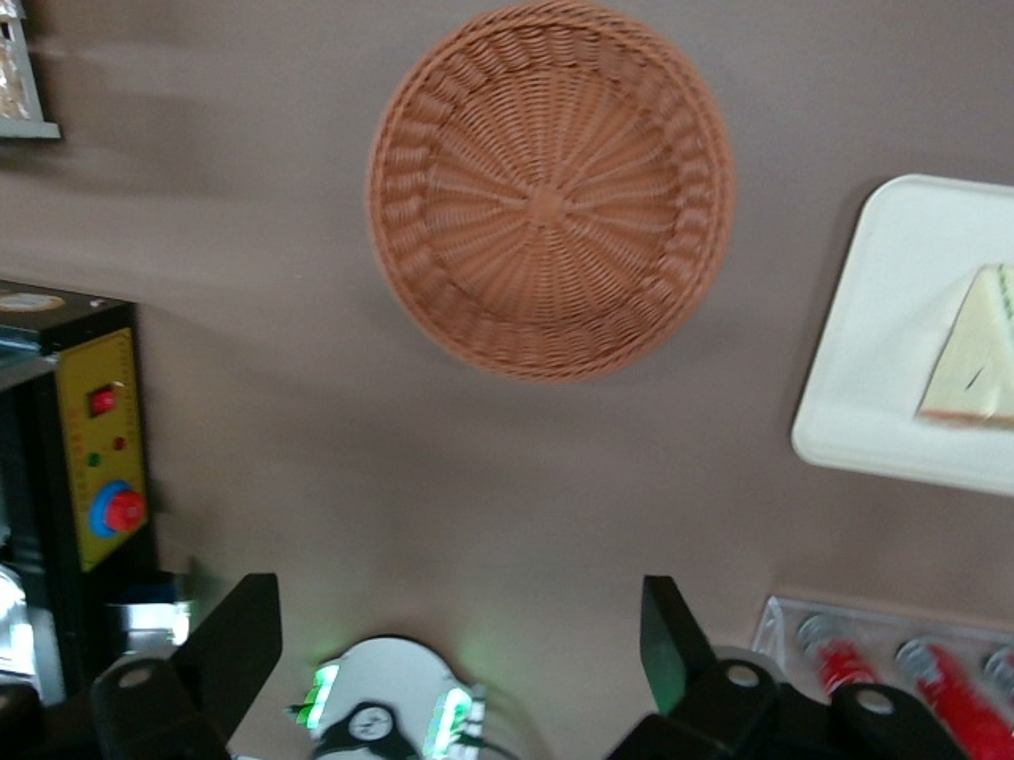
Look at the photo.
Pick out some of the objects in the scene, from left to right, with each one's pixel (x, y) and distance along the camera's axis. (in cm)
- black yellow control box: [75, 493]; 56.9 cm
- brown wicker basket: [550, 190]; 52.8 cm
- red tube: [838, 659]; 59.4 cm
- clear plastic tray: [878, 637]; 65.2 cm
- white rectangular tray: [919, 243]; 51.8 cm
- red tube: [940, 678]; 61.9 cm

